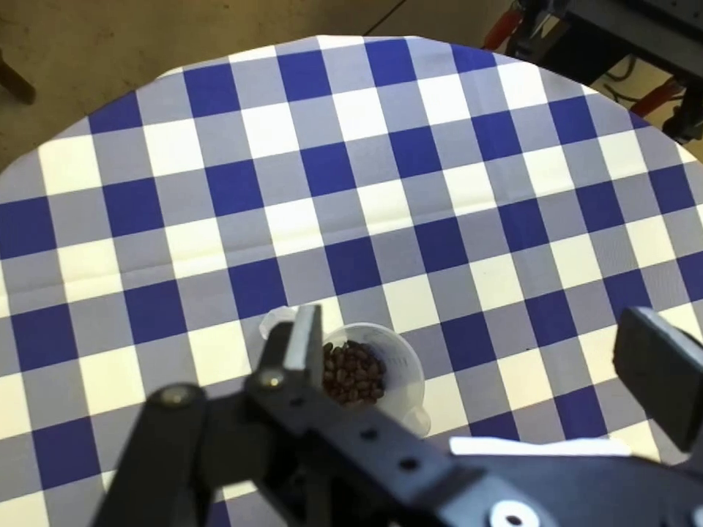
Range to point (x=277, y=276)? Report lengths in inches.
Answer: It's 17.7 inches away.
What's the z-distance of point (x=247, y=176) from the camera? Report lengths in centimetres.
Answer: 45.8 centimetres or so.
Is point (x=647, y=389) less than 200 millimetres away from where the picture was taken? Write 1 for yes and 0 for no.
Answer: 1
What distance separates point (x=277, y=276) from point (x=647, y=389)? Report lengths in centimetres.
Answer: Roughly 33.9 centimetres in a straight line.
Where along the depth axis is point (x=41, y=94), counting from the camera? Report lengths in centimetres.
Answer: About 119.5 centimetres from the camera.
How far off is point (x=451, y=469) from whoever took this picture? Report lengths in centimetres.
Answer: Point (x=451, y=469) sits about 8.3 centimetres away.
